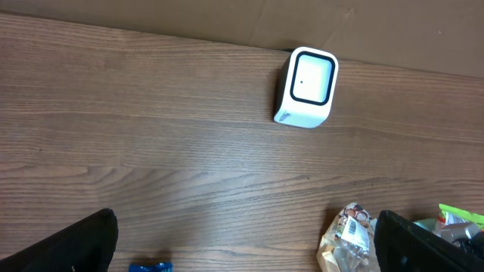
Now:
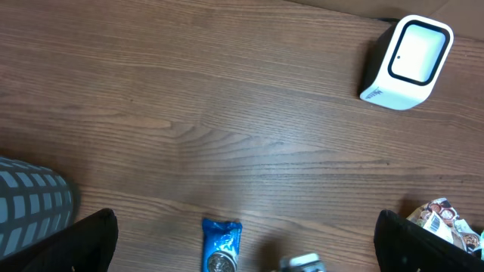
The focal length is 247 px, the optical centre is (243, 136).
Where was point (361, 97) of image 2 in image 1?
[275, 120]
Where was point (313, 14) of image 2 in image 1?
[224, 50]
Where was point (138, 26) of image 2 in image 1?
[45, 73]
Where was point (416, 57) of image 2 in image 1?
[312, 82]
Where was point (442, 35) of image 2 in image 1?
[328, 62]
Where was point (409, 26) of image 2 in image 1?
[301, 56]
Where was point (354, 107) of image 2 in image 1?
[271, 130]
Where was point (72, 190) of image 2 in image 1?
out of view
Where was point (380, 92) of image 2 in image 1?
[289, 114]
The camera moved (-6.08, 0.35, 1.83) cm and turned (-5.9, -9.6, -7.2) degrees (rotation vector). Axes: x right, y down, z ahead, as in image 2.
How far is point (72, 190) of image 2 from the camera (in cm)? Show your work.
Same point in image 1: out of view, so can't triangulate
Estimated depth ≈ 37.7 cm
